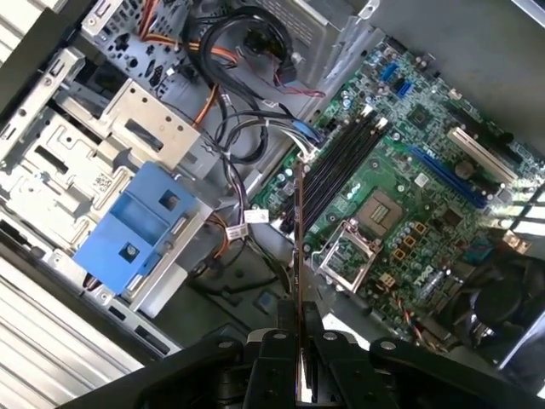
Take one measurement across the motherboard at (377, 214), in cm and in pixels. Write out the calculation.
Real size ≈ 24.7 cm
Endpoints: (327, 277), (469, 102)
Size in pixels = sqrt((469 - 327)^2 + (277 - 102)^2) = 225 px
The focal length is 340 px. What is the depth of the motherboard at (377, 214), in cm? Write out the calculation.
Depth = focal length * real size / size in pixels = 340 * 24.7 / 225 = 37.3 cm
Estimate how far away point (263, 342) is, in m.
0.108
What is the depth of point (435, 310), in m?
0.352
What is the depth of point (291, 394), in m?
0.078
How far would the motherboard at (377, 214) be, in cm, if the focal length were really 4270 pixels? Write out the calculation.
Depth = focal length * real size / size in pixels = 4270 * 24.7 / 225 = 468.8 cm
